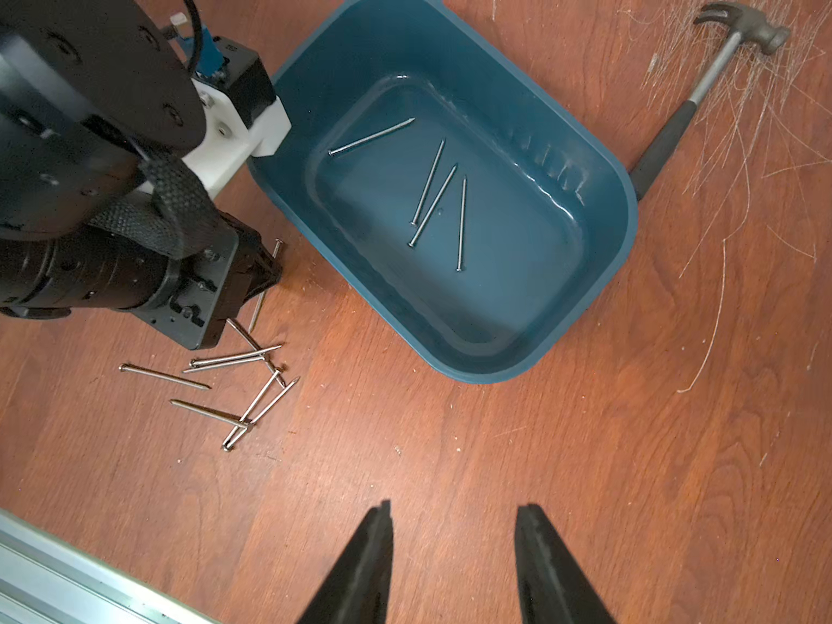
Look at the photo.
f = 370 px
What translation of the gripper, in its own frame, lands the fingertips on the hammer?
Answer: Move the gripper 217 millimetres right, 154 millimetres up and 285 millimetres forward.
